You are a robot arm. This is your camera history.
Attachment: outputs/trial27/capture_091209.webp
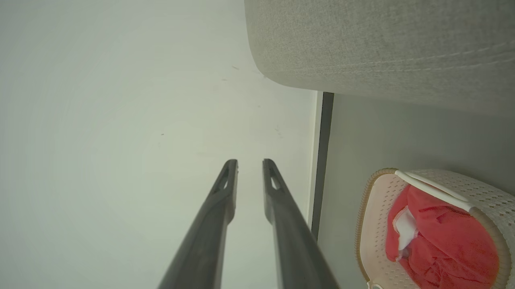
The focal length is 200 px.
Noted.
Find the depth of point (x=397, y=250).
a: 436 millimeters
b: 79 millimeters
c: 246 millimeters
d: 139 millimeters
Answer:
a
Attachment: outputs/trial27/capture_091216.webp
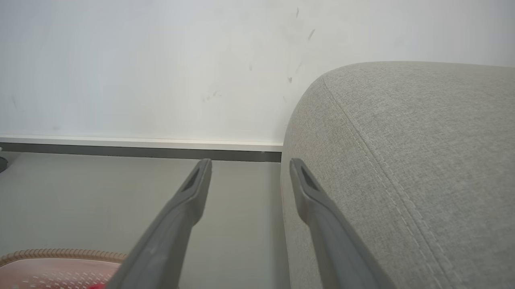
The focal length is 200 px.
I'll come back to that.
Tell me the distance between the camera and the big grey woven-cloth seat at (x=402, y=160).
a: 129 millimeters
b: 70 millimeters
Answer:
a
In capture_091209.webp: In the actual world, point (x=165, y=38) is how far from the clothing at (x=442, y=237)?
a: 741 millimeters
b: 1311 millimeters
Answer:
a
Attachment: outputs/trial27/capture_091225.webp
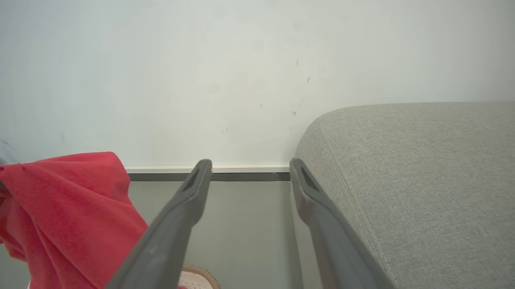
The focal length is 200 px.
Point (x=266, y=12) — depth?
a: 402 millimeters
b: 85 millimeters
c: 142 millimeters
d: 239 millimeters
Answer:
a
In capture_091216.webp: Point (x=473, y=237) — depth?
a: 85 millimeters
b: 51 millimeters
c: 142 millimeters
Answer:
a
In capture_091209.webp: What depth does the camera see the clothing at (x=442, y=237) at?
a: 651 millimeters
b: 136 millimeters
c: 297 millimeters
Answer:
c
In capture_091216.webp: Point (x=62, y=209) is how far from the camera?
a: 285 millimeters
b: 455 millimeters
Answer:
b
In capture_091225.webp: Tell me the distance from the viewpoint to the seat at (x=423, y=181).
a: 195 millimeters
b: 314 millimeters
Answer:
a
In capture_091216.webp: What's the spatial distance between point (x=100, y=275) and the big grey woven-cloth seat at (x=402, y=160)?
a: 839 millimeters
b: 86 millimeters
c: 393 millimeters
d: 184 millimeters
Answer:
c
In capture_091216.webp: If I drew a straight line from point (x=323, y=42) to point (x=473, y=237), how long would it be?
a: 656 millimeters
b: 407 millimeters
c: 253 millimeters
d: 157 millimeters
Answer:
b
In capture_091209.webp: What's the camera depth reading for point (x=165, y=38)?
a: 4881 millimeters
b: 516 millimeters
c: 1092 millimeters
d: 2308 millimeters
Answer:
b
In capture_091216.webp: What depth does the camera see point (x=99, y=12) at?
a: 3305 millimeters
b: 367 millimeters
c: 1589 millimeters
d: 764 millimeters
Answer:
b
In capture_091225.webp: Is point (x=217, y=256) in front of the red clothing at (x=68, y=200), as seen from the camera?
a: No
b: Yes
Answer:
a
